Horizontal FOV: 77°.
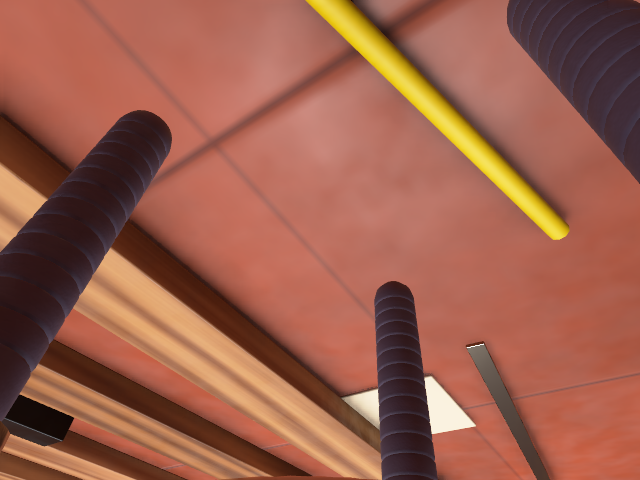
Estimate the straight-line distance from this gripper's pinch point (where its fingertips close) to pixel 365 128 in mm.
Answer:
146

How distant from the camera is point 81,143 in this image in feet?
0.967

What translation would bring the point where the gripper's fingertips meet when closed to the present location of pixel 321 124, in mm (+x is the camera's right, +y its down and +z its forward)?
(-9, -52, 136)

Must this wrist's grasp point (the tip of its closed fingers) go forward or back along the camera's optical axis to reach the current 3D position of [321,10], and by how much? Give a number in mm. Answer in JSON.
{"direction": "forward", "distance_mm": 76}

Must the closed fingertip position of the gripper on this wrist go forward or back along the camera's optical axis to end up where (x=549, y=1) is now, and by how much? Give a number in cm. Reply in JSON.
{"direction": "back", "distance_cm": 5.7}

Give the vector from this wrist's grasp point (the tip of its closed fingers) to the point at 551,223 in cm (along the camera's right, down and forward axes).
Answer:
(16.2, 1.4, 16.3)

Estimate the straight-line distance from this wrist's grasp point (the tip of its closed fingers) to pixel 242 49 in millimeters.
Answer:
149

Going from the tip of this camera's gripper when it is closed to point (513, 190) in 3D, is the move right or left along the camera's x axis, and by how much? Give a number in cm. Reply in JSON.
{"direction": "right", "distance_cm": 12.5}

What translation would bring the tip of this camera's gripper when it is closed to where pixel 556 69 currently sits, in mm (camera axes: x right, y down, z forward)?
(32, -5, -65)

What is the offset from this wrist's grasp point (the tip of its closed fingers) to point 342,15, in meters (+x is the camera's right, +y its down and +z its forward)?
(0.001, -0.093, 0.075)

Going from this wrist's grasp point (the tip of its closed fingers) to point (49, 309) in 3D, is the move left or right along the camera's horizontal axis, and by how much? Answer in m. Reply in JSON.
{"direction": "left", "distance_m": 0.062}

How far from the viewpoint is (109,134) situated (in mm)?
112

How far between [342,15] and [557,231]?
0.729 ft

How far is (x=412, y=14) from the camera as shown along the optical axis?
225mm

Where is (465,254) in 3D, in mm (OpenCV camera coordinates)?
(126, 13, 350)

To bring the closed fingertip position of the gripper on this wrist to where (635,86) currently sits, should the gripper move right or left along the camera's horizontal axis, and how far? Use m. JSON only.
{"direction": "right", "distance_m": 0.032}

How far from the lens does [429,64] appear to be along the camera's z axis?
0.797 feet

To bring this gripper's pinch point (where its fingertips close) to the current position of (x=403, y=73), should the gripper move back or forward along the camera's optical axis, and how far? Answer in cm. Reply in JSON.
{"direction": "forward", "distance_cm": 9.4}
